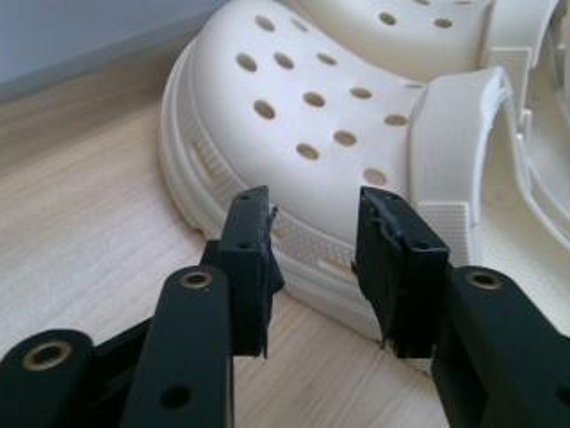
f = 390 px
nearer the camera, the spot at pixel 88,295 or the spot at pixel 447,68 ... spot at pixel 88,295
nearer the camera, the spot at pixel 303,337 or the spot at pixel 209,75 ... spot at pixel 209,75
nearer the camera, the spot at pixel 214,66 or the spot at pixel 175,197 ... spot at pixel 214,66
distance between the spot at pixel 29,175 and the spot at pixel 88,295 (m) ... 0.062
